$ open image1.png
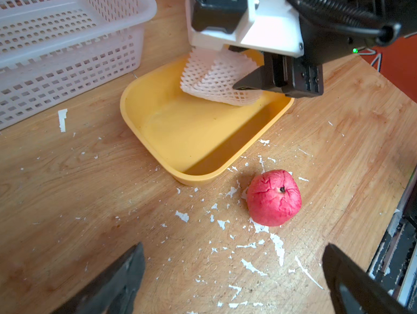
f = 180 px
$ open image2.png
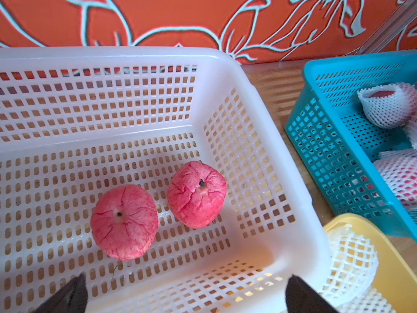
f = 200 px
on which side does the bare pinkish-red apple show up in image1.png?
right

